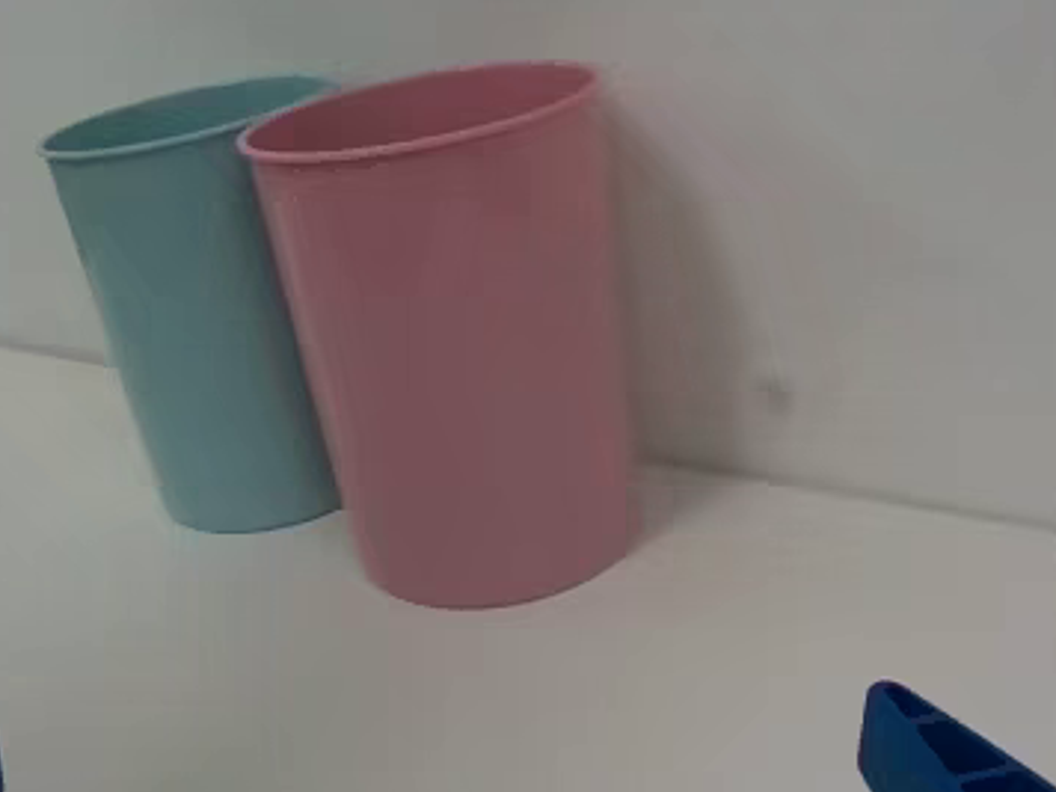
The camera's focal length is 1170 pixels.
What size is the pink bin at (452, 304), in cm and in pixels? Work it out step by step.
Real size ~ 26.8 cm
Edge pixels: (411, 77), (525, 599)
Size in pixels = sqrt((525 - 411)**2 + (599 - 77)**2) = 534 px
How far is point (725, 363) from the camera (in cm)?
59.4
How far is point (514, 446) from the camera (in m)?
0.516
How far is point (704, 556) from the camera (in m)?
0.559
